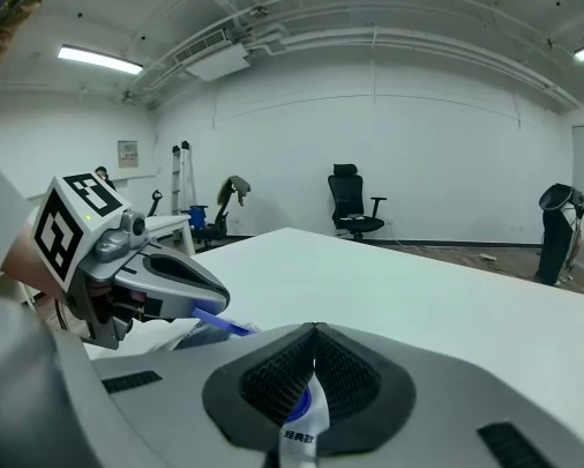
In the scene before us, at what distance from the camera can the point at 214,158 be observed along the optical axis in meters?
2.764

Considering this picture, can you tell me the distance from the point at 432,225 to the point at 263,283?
262.1 cm

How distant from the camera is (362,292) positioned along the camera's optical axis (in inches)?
10.81

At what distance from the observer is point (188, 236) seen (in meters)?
1.282

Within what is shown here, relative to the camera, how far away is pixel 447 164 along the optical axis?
167.6 cm

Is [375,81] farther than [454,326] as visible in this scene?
Yes

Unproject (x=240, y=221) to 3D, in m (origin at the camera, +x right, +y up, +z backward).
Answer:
(-0.877, 0.215, -2.955)

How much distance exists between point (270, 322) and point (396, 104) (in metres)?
2.673

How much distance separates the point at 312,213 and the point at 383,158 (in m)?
1.241

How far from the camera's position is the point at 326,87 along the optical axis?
6.252 ft

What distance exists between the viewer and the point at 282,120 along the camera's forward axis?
223.5cm

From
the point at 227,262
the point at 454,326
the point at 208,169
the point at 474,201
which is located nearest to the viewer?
the point at 454,326

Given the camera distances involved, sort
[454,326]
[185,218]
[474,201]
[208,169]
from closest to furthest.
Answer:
[454,326] → [185,218] → [474,201] → [208,169]

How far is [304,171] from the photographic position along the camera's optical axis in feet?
7.733

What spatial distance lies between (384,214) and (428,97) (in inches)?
68.30

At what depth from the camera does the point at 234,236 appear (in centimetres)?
309.1

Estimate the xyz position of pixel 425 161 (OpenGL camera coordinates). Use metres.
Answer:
(1.707, 0.974, -1.779)

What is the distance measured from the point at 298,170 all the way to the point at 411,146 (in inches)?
61.72

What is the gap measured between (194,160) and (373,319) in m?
3.608

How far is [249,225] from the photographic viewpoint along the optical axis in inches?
114.98

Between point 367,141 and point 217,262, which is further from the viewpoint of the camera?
point 367,141

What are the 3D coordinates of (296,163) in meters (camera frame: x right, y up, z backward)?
(0.041, 0.990, -2.361)

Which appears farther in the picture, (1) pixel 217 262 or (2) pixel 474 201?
(2) pixel 474 201
